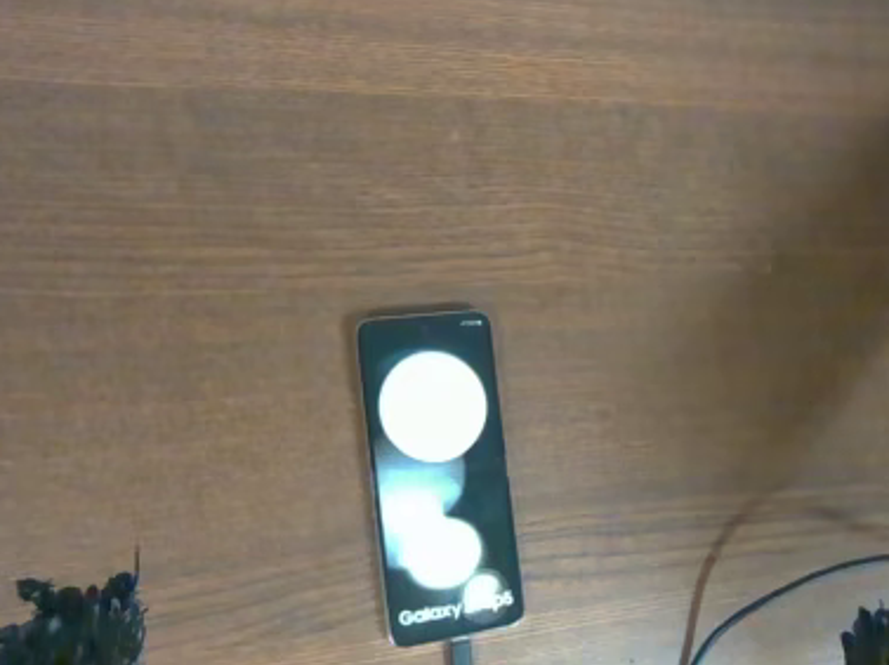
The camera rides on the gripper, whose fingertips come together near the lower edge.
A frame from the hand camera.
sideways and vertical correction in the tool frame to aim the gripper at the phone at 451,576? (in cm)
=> Left 2.8 centimeters; down 19.2 centimeters
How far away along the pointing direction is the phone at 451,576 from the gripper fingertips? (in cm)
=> 23.4 centimeters
